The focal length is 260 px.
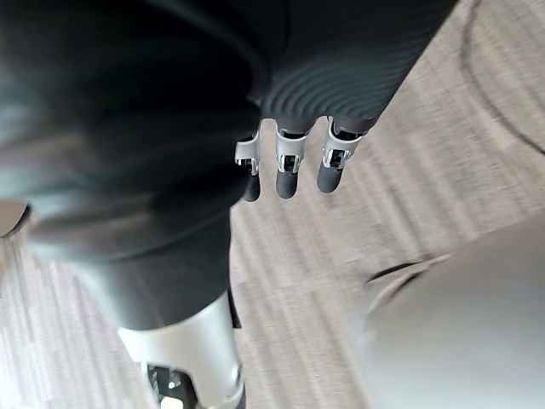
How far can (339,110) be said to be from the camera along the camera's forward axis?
0.090 m

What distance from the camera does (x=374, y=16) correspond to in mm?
58

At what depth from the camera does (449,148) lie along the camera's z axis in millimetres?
489

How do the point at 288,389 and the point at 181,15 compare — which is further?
the point at 288,389

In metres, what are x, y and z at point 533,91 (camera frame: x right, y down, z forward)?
(0.470, -0.218, 0.438)

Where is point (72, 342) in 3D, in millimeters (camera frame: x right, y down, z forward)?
(-715, 474, 954)

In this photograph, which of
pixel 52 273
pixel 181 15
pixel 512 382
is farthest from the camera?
pixel 52 273

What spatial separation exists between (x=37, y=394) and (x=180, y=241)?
1.522 metres

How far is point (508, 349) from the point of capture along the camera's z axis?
14.5 cm

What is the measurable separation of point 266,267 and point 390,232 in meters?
0.298

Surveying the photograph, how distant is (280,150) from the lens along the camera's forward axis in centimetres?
16.8

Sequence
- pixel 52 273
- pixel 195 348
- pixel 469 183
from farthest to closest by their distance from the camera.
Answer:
pixel 52 273 > pixel 469 183 > pixel 195 348

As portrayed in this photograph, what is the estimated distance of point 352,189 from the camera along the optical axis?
0.559 metres

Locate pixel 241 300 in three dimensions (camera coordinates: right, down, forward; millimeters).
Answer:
(-63, 223, 676)

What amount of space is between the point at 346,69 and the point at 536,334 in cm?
17.3

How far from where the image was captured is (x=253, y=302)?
661mm

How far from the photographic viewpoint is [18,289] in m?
1.093

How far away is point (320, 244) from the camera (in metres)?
0.588

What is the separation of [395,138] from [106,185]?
0.580 meters

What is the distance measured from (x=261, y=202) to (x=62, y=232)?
60.6 cm

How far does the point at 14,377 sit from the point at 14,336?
181 mm

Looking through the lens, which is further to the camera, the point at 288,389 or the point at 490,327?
the point at 288,389

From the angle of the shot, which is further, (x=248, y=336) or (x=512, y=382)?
(x=248, y=336)
